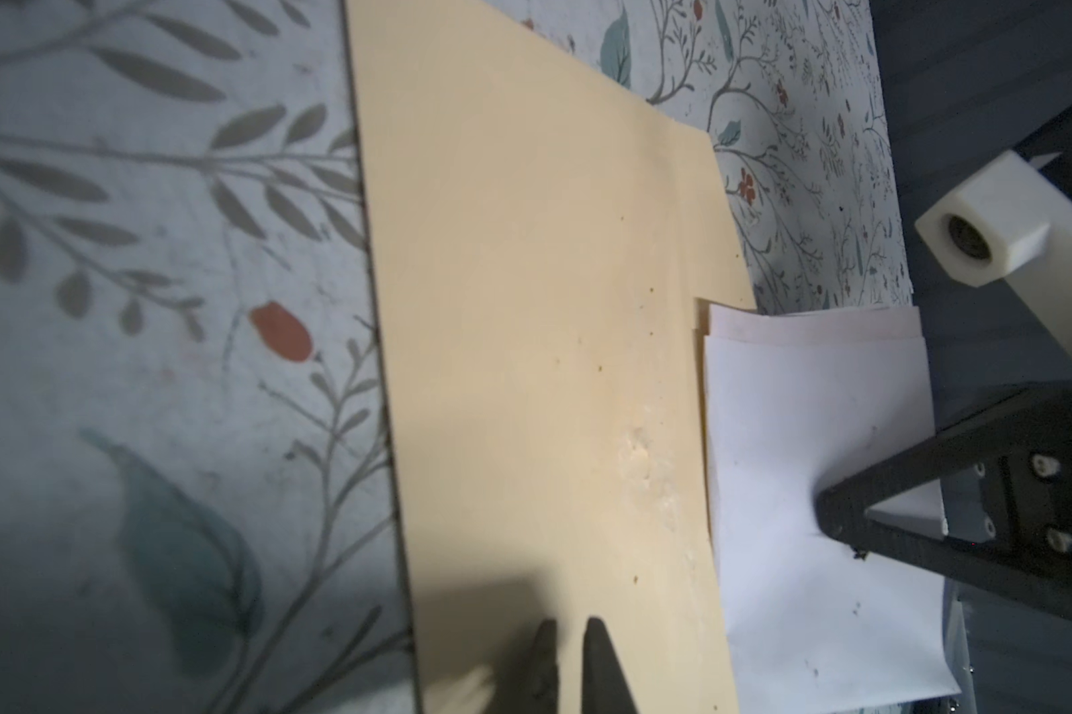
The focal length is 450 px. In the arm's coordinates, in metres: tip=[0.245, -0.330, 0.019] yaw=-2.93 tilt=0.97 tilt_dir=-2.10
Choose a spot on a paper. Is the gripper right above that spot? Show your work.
Paper: at (553, 227)
Where the gripper would land: (544, 642)
Offset right in the image ≈ -0.001 m
Offset up in the image ≈ 0.091 m
Image right, in the arm's axes = (cos(yaw), sin(yaw)) = (cos(-2.93), sin(-2.93)) = (-0.978, -0.210)
Image up, in the arm's axes = (-sin(yaw), cos(yaw)) = (0.210, -0.978)
Move = offset right × image right + offset up × image up = -0.001 × (-0.978, -0.210) + 0.091 × (0.210, -0.978) = (0.020, -0.089) m
Target = tip + move = (0.245, -0.330) + (0.020, -0.089) = (0.265, -0.419) m
Length of the move = √(0.020² + (-0.089)²) = 0.091 m
Lined up (within 0.02 m)? 0.091 ≥ 0.02, so no
